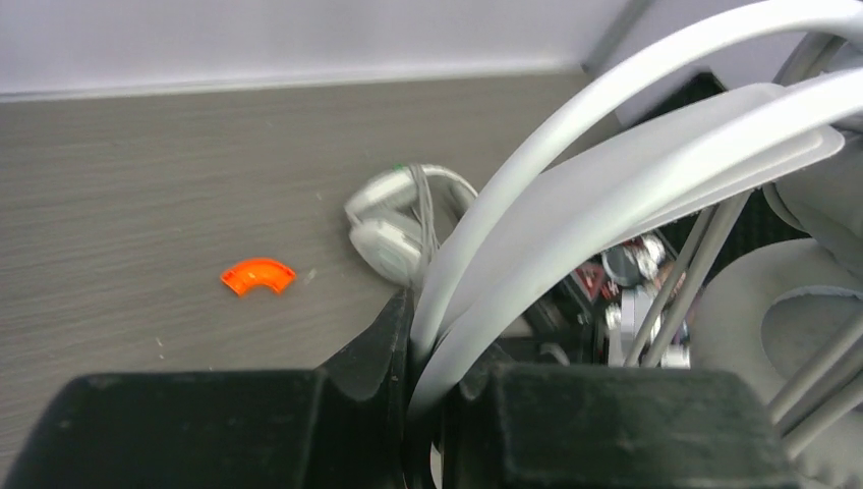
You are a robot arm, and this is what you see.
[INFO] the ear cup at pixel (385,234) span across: 0.09 m
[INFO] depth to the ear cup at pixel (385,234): 0.53 m
